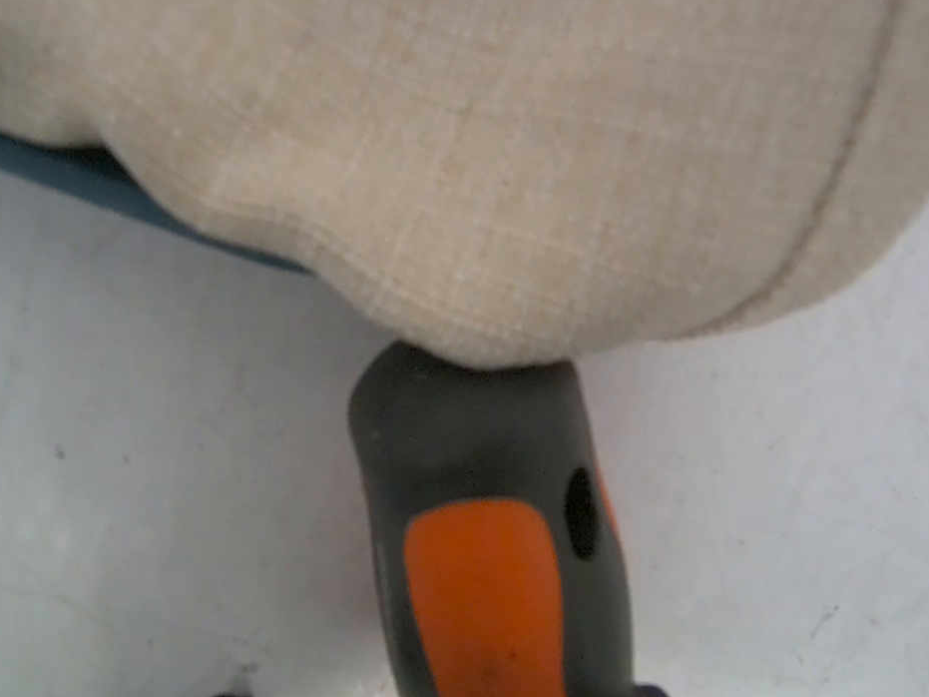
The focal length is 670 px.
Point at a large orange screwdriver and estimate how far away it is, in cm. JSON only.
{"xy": [495, 541], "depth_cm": 6.5}
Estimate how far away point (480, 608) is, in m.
0.066
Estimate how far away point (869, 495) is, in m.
0.108
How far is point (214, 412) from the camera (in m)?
0.086
